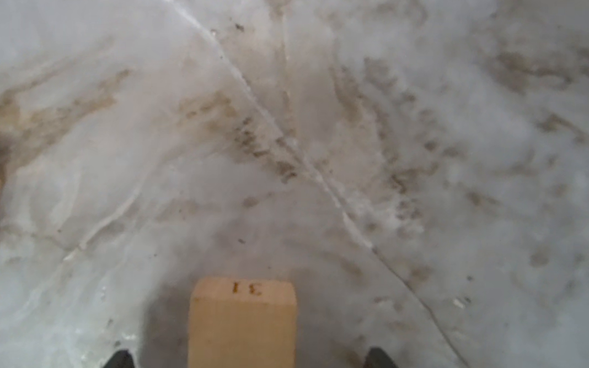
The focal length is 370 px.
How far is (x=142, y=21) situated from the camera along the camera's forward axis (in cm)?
9.3

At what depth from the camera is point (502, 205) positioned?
4.05 inches

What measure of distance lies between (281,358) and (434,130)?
0.212 ft

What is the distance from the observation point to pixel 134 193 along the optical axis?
0.097 meters

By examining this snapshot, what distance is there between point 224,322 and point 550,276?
0.083 meters

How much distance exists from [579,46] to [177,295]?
0.391 ft

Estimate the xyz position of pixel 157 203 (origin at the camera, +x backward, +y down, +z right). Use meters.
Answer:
(-0.097, 0.005, -0.038)

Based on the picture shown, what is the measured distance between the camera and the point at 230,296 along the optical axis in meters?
0.088

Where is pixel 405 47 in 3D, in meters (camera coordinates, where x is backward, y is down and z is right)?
(-0.098, -0.033, 0.028)

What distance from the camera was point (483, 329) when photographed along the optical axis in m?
0.105

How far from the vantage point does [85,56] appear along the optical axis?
92 mm

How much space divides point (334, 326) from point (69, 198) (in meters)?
0.079

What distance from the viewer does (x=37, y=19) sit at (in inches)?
3.57

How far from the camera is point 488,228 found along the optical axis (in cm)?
10.3

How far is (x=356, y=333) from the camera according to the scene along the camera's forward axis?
10.3cm

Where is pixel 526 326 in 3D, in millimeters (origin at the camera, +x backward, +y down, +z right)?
(-106, 34, 58)

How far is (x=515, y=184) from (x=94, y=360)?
0.120m

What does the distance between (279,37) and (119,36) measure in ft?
0.141
